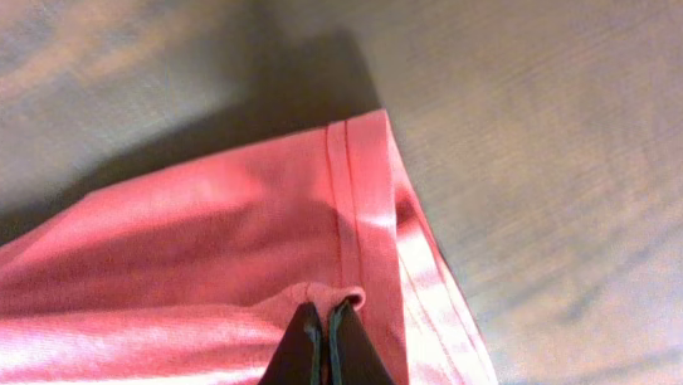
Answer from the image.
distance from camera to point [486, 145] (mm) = 170
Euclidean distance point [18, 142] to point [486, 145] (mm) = 181
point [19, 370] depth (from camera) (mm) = 155
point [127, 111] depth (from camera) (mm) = 147
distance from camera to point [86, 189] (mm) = 152
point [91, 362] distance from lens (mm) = 158
